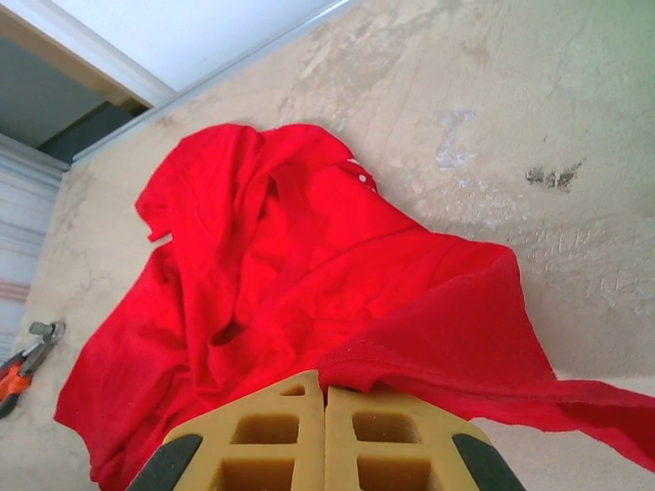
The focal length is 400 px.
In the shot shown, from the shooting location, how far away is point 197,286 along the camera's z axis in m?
0.390

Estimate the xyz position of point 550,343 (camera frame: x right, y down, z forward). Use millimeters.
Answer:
(134, 59, 237)

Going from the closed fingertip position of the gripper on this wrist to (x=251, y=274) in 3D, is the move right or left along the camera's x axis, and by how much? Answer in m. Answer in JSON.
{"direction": "left", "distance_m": 0.068}

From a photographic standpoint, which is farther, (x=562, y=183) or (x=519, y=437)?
(x=562, y=183)

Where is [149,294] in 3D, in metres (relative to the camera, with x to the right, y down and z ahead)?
(-0.193, 0.056, 0.443)

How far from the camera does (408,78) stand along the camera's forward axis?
0.365 metres

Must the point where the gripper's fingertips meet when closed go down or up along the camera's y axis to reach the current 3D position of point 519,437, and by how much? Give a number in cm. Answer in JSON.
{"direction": "down", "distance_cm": 7.8}

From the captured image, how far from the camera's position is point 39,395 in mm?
551

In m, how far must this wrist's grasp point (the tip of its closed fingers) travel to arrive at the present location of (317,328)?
0.220

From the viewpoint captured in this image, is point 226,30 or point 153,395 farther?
point 226,30

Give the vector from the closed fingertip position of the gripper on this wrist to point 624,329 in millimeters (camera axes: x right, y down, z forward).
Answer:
(164, 14, 126)

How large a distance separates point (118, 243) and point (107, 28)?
12.87 inches

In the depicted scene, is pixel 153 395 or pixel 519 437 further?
pixel 153 395

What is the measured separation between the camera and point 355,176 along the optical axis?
0.336 metres

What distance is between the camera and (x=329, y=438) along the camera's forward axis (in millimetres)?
63

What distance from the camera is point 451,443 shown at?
6.1 centimetres

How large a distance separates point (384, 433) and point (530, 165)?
10.18 inches

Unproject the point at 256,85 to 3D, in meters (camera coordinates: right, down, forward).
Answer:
(-0.086, -0.196, 0.501)

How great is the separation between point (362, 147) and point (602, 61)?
0.186 meters

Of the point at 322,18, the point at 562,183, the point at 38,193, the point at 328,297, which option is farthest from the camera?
the point at 38,193

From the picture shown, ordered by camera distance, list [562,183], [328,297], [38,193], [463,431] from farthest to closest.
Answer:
[38,193], [328,297], [562,183], [463,431]

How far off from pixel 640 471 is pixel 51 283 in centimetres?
74.7

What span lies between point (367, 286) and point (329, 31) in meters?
0.316

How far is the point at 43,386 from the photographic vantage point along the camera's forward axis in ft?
1.816

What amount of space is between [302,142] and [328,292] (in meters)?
0.152

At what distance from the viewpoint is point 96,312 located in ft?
1.763

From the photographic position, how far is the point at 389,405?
7.3 centimetres
